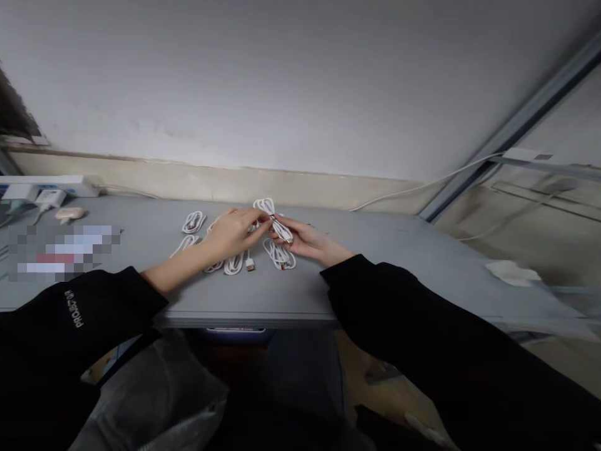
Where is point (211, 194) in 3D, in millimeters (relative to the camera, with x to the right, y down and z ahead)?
(-247, -116, 508)

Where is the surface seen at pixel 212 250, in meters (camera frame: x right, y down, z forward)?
(-0.115, 0.043, 0.239)

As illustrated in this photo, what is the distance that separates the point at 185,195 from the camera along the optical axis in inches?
19.49

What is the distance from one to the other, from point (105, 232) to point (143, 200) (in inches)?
8.08

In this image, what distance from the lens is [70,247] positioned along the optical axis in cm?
24.4

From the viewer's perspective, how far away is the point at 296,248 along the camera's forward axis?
0.338m

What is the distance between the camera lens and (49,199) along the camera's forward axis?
31.9 centimetres

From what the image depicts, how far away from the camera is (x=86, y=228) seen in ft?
0.883

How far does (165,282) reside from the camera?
20.4 centimetres

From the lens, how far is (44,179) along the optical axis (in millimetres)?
319

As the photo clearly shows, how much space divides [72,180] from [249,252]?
474 mm

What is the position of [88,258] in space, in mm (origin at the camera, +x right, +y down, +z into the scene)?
(-367, 76, 266)

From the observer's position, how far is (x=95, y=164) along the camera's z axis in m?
0.380

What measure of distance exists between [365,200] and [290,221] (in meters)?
0.384

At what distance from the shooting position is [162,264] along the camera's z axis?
0.709ft
